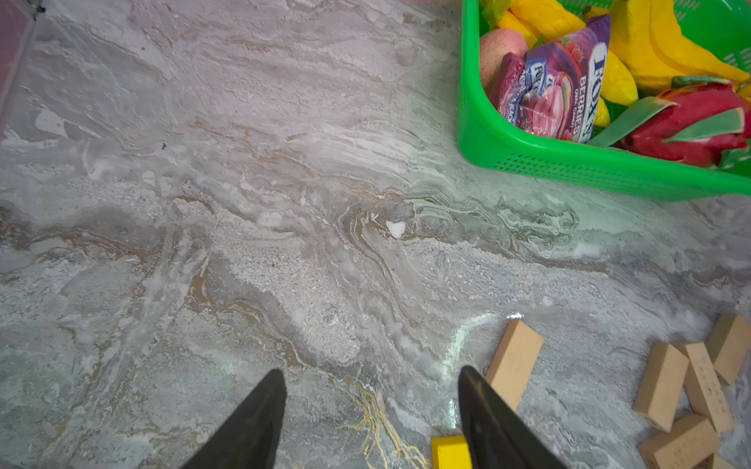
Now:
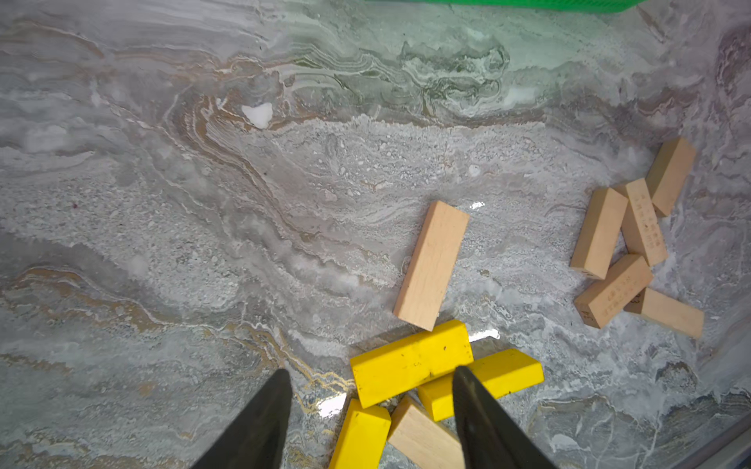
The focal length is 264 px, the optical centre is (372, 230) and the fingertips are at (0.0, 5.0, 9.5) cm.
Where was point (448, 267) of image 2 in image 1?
[523, 380]
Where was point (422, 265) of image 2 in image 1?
[502, 372]
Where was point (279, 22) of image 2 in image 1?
[418, 172]
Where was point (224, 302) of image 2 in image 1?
[347, 359]
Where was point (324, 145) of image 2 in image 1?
[435, 258]
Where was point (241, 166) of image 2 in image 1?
[378, 261]
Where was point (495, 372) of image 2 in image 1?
out of view
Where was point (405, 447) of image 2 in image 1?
out of view
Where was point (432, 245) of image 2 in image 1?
[511, 357]
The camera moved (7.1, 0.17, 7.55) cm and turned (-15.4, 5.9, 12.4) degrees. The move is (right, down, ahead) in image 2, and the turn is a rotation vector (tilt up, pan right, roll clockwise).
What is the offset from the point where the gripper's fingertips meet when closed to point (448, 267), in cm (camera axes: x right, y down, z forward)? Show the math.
Match in image 1: (523, 380)
Lens distortion: small
Corrected for the turn = (523, 380) rotated by (15.4, -5.9, -12.4) degrees = (495, 265)
Parallax in x = 495 - 448 = 47 px
Pixels from centre = 495 - 372 = 123 px
Depth = (focal length × move right - pixels from centre × move ahead) / parallax = (264 × 7.1 - 123 × 7.55) / 47 = (1874.4 - 928.65) / 47 = 945.75 / 47 = 20.1 cm
Right of the camera ≈ 5.8 cm
Down from the camera ≈ 2.6 cm
From the fingertips = (right, down, depth) - fingertips = (5.8, 2.6, 20.1) - (0.0, 5.0, 9.5) = (5.8, -2.4, 10.6) cm
Between the fingers? no
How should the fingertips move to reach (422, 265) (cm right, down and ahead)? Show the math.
Match in image 1: (502, 372)
Lens distortion: small
Corrected for the turn = (502, 372) rotated by (15.4, -5.9, -12.4) degrees = (477, 263)
Parallax in x = 477 - 422 = 55 px
Pixels from centre = 477 - 372 = 105 px
Depth = (focal length × move right - pixels from centre × move ahead) / parallax = (264 × 7.1 - 105 × 7.55) / 55 = (1874.4 - 792.75) / 55 = 1081.65 / 55 = 19.7 cm
Right of the camera ≈ 3.7 cm
Down from the camera ≈ 2.4 cm
From the fingertips = (right, down, depth) - fingertips = (3.7, 2.4, 19.7) - (0.0, 5.0, 9.5) = (3.7, -2.6, 10.2) cm
Between the fingers? no
